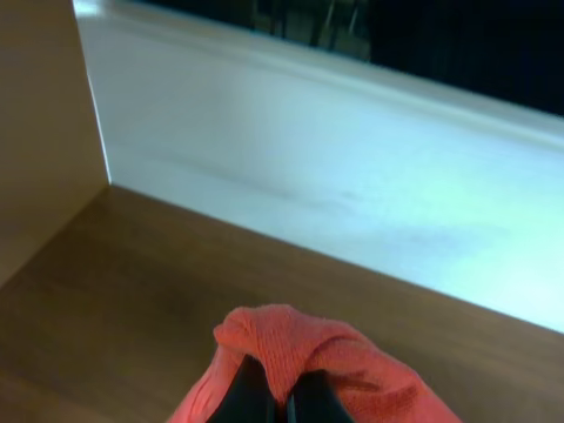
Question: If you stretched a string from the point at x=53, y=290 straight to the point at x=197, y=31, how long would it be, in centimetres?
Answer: 50.2 cm.

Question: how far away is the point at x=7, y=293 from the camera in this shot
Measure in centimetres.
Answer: 64.7 cm.

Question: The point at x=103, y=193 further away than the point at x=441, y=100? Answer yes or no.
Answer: Yes.

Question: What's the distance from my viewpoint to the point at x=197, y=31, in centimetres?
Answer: 60.1 cm.

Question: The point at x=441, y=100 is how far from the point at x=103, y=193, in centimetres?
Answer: 70.6 cm.

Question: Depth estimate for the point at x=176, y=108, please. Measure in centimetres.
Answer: 69.4 cm.

